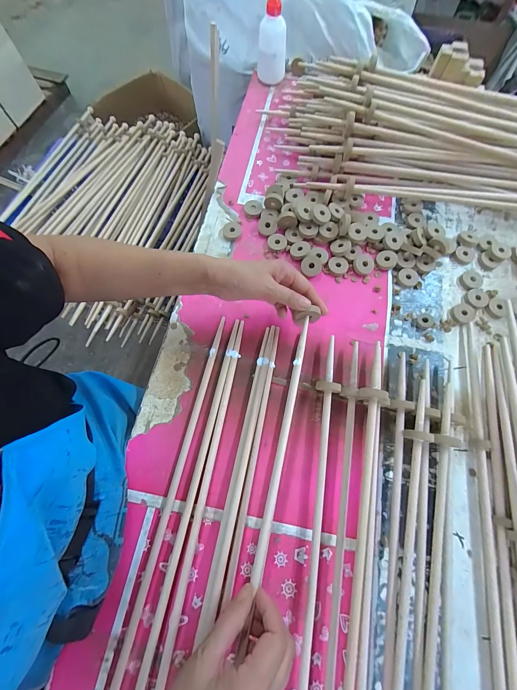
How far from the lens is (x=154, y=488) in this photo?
359 millimetres

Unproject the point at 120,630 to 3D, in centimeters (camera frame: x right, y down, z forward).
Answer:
(-16.1, 33.1, 31.0)

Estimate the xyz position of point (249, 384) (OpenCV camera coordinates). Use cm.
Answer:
(-1.3, 6.0, 41.1)

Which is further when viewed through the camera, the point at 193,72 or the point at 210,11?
the point at 193,72

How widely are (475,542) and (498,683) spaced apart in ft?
0.435

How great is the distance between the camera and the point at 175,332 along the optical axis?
0.429 m

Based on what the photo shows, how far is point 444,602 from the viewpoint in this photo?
324mm

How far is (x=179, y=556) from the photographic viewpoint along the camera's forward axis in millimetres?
335

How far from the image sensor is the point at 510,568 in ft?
1.072

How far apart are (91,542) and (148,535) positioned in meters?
0.068

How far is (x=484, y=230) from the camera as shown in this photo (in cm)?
50.1

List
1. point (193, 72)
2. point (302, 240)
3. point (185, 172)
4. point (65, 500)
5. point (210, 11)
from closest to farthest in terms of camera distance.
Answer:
1. point (65, 500)
2. point (302, 240)
3. point (210, 11)
4. point (193, 72)
5. point (185, 172)

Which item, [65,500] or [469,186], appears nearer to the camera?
[65,500]

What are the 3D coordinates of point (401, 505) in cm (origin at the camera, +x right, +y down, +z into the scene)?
(19.2, 21.4, 35.7)

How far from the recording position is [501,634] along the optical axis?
0.313m

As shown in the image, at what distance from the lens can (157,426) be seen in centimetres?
38.3

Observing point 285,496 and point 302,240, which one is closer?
point 285,496

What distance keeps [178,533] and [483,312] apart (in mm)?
571

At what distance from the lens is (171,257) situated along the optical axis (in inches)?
12.95

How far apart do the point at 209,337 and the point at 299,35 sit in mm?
732

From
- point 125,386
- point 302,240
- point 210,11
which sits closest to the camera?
point 125,386

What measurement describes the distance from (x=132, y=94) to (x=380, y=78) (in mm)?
1271

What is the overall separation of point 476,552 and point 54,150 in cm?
143.4
